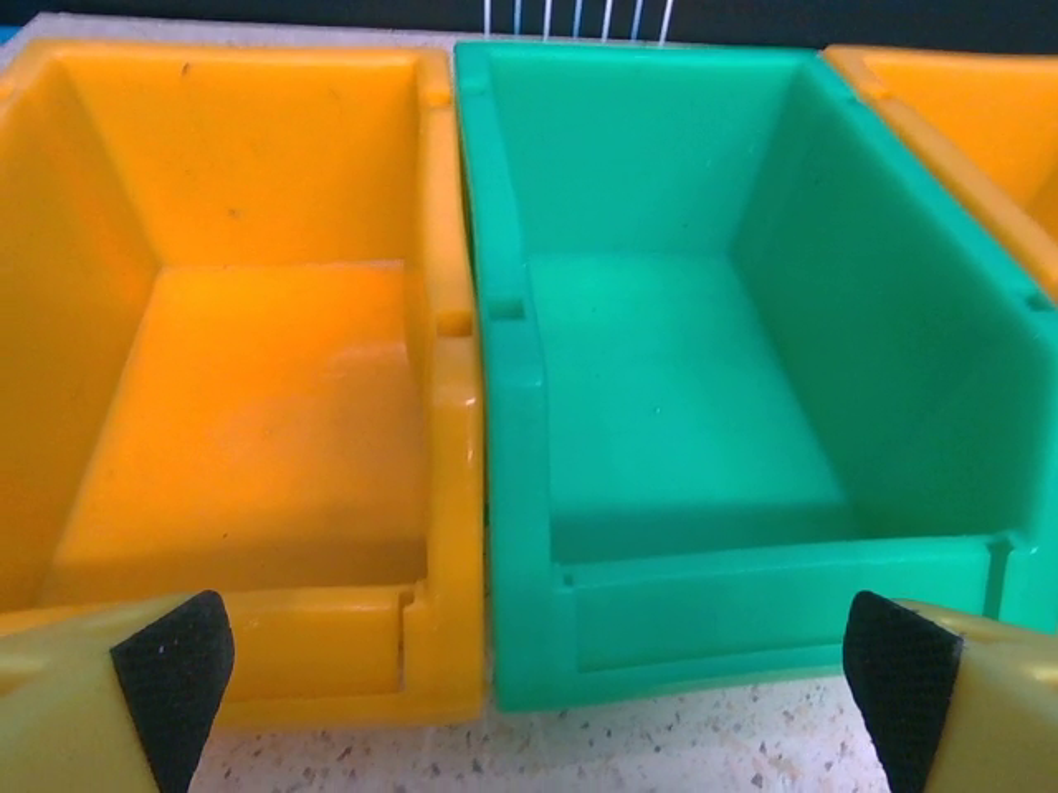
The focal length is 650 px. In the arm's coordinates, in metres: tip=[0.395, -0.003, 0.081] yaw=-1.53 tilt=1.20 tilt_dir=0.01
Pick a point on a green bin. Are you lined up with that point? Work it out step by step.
Green bin: at (695, 613)
Where the gripper would land if lowered vertically: (521, 717)
Error right in the image: about 0.033 m
Error up in the image: about 0.016 m
Image right, in the arm's axes = (cos(yaw), sin(yaw)) = (cos(-1.53), sin(-1.53)) = (0.041, -0.999)
Image up, in the arm's axes = (-sin(yaw), cos(yaw)) = (0.999, 0.041)
Move = error right * image right + error up * image up = 0.033 * (0.041, -0.999) + 0.016 * (0.999, 0.041) = (0.017, -0.032) m
Target = tip + move = (0.395, -0.003) + (0.017, -0.032) = (0.412, -0.035) m
Distance to move = sqrt(0.017^2 + (-0.032)^2) = 0.036 m
Lined up (within 0.02 m)? 0.036 >= 0.02, so no
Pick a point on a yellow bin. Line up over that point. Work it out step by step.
Yellow bin: at (443, 248)
Where the gripper would land if lowered vertically: (521, 717)
Error right in the image: about -0.022 m
Error up in the image: about 0.079 m
Image right, in the arm's axes = (cos(yaw), sin(yaw)) = (cos(-1.53), sin(-1.53)) = (0.041, -0.999)
Image up, in the arm's axes = (-sin(yaw), cos(yaw)) = (0.999, 0.041)
Move = error right * image right + error up * image up = -0.022 * (0.041, -0.999) + 0.079 * (0.999, 0.041) = (0.078, 0.025) m
Target = tip + move = (0.395, -0.003) + (0.078, 0.025) = (0.473, 0.022) m
Distance to move = sqrt(0.078^2 + 0.025^2) = 0.082 m
Lined up before the move (within 0.02 m)? 0.082 >= 0.02, so no
